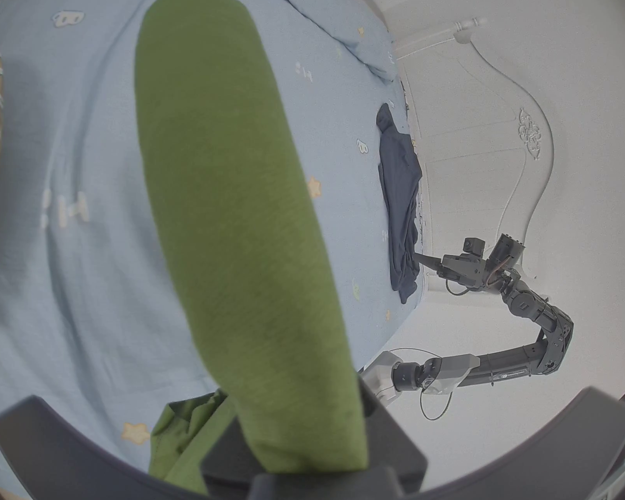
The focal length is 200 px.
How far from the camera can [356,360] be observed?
0.46m

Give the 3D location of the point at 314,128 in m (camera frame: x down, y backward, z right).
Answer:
(-0.225, -0.336, 0.004)

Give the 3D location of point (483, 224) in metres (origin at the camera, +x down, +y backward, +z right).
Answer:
(-0.097, -0.704, 0.740)

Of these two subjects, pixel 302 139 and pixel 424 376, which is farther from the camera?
pixel 424 376

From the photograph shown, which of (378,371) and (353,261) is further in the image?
(378,371)

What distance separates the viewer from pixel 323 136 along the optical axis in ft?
1.17

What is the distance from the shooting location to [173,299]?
18.3 cm

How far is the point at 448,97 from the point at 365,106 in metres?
0.63

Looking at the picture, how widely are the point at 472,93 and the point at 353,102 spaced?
0.74 meters

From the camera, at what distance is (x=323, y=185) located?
0.36m

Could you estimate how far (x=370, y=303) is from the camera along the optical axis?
494 millimetres

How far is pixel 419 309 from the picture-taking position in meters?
0.90

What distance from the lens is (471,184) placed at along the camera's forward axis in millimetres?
717

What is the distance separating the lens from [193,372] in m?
0.19

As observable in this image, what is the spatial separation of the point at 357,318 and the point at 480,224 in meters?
0.72

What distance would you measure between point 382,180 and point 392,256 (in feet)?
0.74

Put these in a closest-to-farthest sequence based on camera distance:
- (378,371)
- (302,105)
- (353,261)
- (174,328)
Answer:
(174,328), (302,105), (353,261), (378,371)

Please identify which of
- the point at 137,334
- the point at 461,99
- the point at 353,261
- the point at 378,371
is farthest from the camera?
the point at 461,99

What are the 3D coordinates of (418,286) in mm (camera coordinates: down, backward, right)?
(163, -819, 462)

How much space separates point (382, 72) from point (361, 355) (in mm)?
915

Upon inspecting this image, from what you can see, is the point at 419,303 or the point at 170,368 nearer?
the point at 170,368

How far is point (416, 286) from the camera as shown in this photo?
0.72 metres

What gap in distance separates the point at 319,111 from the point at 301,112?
0.196 feet
